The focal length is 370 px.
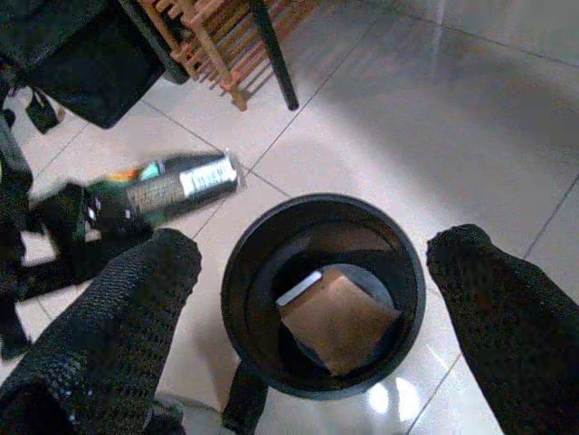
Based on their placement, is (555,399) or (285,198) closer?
(555,399)

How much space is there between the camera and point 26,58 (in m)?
0.808

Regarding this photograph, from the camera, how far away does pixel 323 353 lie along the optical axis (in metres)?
0.609

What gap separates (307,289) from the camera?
0.649 metres

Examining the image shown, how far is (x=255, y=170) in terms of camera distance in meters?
0.813

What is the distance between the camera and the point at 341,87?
2.756 feet

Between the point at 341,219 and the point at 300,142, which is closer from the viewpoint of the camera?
the point at 341,219

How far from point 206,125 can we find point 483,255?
0.877 m

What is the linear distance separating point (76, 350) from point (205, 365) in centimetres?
67.8

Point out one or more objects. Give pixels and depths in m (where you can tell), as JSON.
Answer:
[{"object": "pack", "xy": [167, 189]}, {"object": "rubbish bin", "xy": [237, 300], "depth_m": 0.501}]

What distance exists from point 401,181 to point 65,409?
715 millimetres

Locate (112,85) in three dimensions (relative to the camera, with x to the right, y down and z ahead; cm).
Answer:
(-44.5, -32.3, 91.8)

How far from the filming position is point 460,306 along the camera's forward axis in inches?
3.57

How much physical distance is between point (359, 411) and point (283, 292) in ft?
0.741

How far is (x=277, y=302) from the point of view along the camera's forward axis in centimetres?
62.4

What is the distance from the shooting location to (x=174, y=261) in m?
0.091

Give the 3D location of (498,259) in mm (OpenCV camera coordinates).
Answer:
(44, 9, 78)

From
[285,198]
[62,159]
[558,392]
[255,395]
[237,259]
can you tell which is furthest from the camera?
[62,159]
